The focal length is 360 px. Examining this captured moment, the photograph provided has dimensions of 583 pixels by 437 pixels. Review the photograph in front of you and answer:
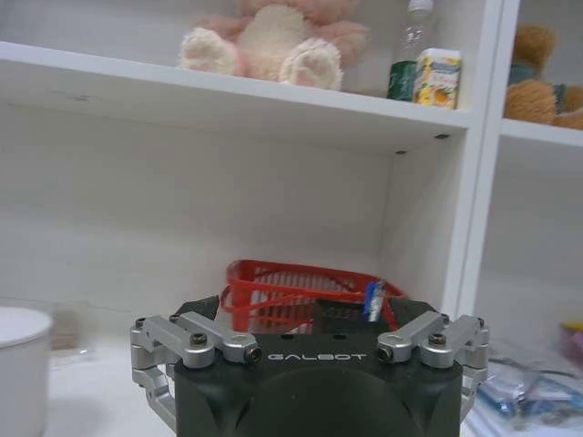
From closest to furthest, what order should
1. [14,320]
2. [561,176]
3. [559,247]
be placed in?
[14,320] < [561,176] < [559,247]

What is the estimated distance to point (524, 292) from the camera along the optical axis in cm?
66.8

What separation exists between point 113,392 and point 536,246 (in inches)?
28.47

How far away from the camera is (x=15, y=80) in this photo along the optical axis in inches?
17.18

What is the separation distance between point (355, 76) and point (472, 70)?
249 millimetres

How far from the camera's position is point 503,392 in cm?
41.0

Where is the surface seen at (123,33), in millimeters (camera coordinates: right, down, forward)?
(-277, -318, 596)

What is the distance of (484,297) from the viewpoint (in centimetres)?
66.4

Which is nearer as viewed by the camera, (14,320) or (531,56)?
(14,320)

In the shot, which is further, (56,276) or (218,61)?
(56,276)

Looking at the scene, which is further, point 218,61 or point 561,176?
point 561,176

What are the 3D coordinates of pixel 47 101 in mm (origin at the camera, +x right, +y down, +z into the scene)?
(-362, -182, 534)

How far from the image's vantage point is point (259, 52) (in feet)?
1.546

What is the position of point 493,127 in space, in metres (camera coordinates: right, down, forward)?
(0.231, -0.107, 0.399)

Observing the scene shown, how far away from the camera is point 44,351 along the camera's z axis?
285 mm

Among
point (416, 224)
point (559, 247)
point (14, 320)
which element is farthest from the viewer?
point (559, 247)

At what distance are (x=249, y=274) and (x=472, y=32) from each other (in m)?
0.461

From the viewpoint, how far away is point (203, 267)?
623mm

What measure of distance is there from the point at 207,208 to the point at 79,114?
26.3 cm

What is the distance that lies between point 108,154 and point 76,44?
0.627 feet

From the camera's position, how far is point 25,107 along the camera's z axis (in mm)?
588

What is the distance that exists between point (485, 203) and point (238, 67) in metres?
0.332

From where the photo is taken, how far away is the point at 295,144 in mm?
619
